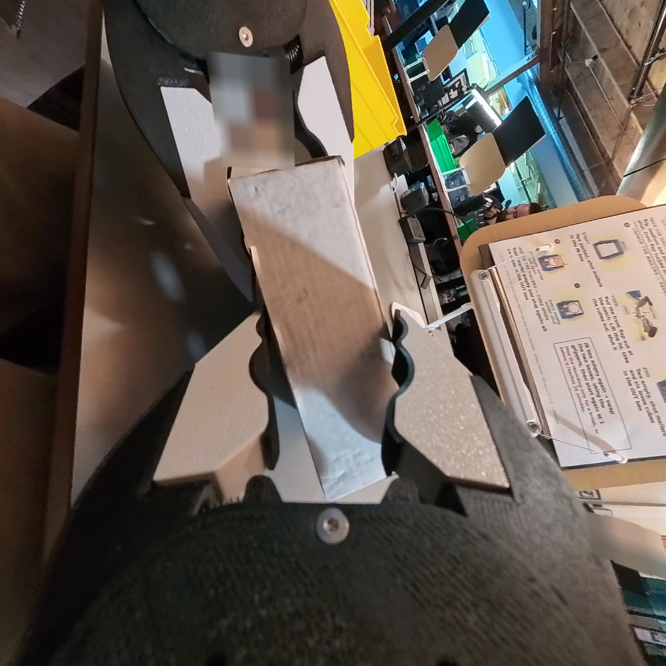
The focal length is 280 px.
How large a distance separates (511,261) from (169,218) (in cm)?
38.6

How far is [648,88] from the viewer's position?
3850 mm

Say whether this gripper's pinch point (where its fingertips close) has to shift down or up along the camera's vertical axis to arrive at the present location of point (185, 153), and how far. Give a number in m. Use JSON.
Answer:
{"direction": "up", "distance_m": 0.064}

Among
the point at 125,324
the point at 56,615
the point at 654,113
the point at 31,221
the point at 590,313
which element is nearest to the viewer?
the point at 56,615

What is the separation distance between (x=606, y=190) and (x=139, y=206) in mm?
7069

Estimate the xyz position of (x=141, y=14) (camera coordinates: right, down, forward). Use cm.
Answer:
(-6.9, -11.5, 10.1)

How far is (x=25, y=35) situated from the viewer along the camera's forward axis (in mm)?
520

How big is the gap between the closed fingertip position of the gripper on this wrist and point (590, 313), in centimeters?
36.0

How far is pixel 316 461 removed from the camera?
131 mm

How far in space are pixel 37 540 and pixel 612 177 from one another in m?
7.180

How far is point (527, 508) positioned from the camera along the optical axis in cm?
5.6

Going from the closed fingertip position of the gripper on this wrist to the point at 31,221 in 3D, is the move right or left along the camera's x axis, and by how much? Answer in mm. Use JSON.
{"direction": "left", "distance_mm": 216}

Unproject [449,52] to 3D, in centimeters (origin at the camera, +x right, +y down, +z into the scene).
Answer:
(85.6, -206.5, 205.5)

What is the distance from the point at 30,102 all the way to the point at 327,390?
952mm

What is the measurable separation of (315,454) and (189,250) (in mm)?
151

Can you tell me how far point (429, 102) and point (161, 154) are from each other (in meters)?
2.934

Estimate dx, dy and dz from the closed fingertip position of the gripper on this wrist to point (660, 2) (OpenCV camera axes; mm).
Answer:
(3880, -3907, 3160)

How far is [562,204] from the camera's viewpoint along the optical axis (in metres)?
4.893

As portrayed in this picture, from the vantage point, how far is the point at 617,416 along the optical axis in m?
0.311

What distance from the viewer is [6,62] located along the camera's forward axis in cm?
52.3

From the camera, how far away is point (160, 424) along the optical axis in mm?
73

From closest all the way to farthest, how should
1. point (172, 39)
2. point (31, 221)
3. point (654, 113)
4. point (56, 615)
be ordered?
point (56, 615), point (172, 39), point (31, 221), point (654, 113)

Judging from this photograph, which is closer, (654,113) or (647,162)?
(654,113)

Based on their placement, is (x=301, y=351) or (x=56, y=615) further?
(x=301, y=351)

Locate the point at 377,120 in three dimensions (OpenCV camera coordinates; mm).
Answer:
(64, -301, 396)

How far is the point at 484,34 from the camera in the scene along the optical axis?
4980mm

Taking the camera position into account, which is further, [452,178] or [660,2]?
[660,2]
